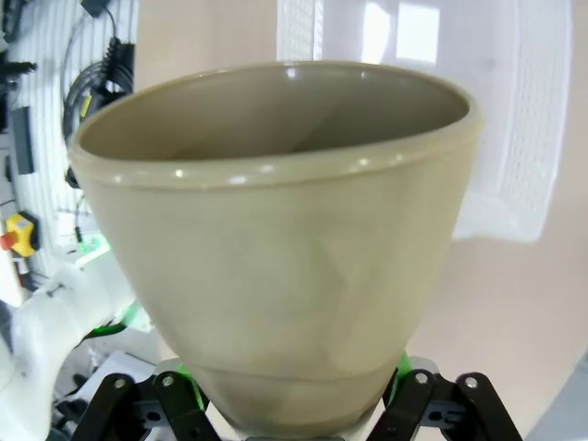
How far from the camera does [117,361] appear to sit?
1934 mm

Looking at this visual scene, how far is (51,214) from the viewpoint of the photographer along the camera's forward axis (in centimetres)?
60.3

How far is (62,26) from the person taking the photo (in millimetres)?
452

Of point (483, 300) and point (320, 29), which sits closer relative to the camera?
point (320, 29)

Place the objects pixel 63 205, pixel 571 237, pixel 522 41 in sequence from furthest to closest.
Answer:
1. pixel 63 205
2. pixel 571 237
3. pixel 522 41

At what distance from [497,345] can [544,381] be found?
0.12 meters

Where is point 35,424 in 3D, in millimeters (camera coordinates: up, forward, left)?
(-293, 315, 379)

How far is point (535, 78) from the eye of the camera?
233 mm

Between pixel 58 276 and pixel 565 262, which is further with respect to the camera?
pixel 58 276

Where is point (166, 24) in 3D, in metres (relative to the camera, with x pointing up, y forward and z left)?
(0.203, 0.288, 0.130)

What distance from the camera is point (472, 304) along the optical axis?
0.32 m

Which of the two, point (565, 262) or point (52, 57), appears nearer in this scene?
point (565, 262)

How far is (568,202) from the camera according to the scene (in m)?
0.26

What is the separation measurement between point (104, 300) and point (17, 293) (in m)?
0.40

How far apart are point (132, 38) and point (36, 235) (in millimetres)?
513

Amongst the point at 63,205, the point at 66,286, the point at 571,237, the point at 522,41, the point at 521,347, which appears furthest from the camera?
the point at 63,205

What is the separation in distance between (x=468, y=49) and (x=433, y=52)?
3.4cm

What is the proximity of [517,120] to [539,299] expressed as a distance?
0.20m

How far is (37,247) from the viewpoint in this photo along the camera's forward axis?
63.7cm

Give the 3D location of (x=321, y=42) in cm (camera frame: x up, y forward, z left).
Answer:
(15.8, 27.0, -2.4)

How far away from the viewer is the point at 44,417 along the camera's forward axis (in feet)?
1.11

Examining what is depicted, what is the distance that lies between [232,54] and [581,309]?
480mm

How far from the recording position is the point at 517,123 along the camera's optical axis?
0.25 m
